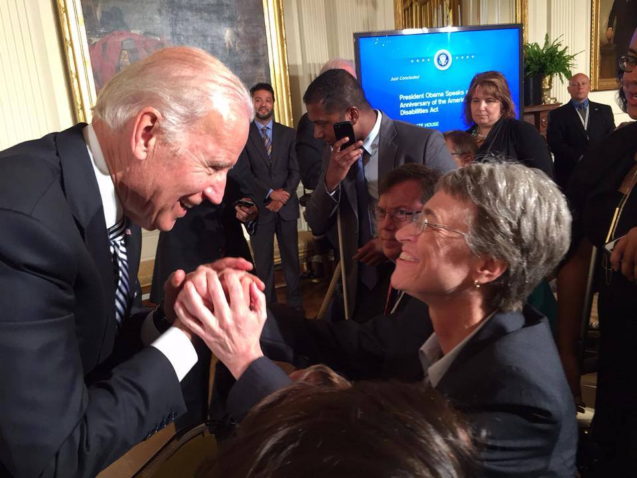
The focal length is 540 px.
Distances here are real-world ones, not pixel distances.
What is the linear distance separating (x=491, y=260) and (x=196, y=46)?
15.7 ft

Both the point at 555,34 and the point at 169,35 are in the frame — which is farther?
the point at 555,34

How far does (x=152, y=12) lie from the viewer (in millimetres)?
5145

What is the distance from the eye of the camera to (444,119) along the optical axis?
18.1 ft

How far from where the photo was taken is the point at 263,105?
16.9ft

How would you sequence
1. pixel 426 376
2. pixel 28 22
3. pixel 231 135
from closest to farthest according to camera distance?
pixel 231 135, pixel 426 376, pixel 28 22

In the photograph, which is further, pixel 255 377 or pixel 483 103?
pixel 483 103

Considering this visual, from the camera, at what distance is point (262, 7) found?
5.65 m

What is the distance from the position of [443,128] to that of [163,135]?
4.75m

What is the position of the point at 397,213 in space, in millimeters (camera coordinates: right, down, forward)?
(307, -99, 2094)

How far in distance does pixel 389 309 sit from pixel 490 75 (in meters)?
2.21

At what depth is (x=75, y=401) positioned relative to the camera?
3.12 ft

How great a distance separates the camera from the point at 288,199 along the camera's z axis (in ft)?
16.3

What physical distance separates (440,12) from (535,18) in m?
1.53

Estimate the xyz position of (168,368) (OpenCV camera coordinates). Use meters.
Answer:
(-0.31, 0.27, 1.11)

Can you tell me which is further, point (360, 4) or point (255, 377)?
point (360, 4)

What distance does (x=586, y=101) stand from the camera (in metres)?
5.99

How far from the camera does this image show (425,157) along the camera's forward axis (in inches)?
104

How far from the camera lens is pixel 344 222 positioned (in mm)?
2818

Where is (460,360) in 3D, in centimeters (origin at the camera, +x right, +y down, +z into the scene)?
(34, 29, 130)

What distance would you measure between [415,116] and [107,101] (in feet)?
15.0

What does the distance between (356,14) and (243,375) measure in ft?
19.6

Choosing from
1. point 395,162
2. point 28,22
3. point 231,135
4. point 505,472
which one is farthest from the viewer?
point 28,22
